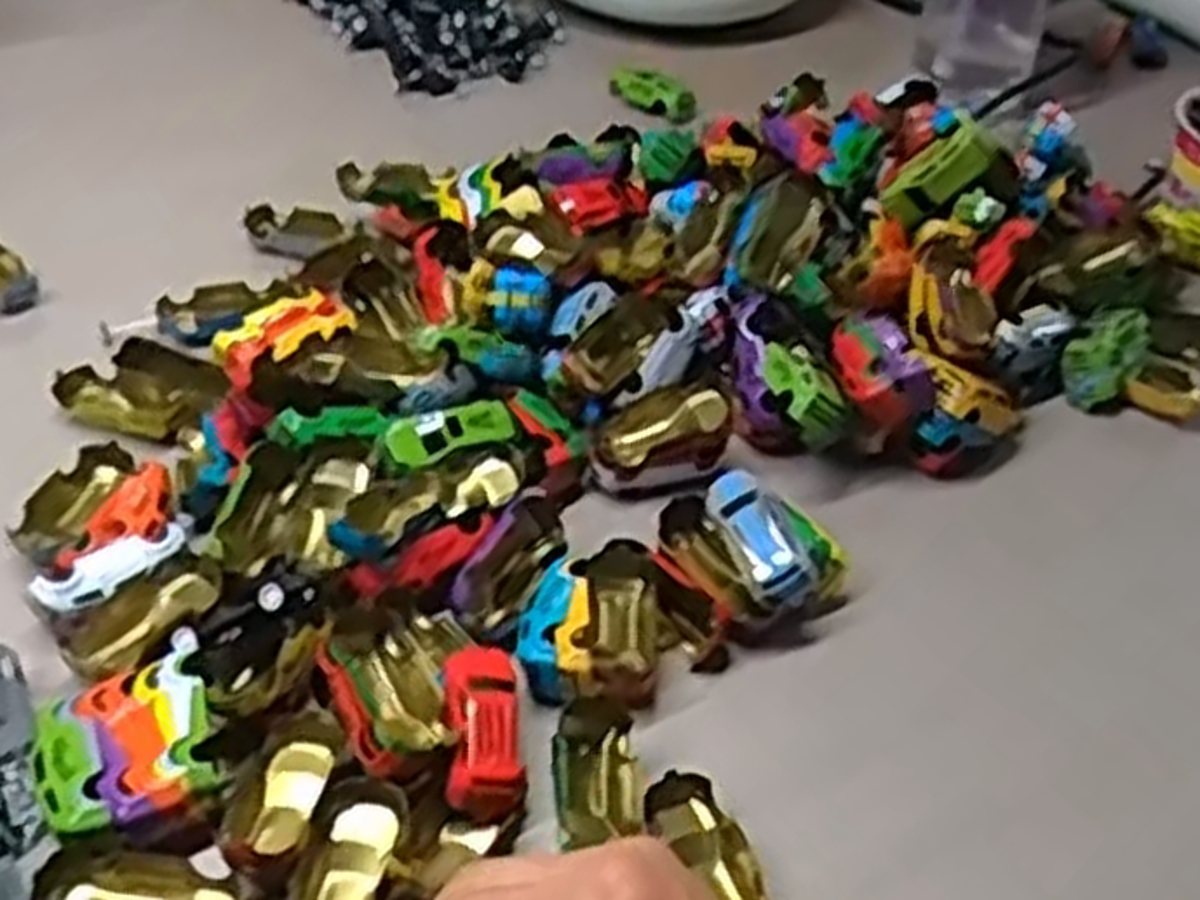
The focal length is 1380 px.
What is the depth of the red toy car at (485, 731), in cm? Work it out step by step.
Edge pixels: (483, 645), (485, 821)
Actual span ≈ 6.4 cm
Span in the image = √((485 − 483)² + (821 − 645)²) = 176 px
Depth = focal length × actual span ÷ span in the image = 1380 × 6.4 ÷ 176 = 50.2 cm
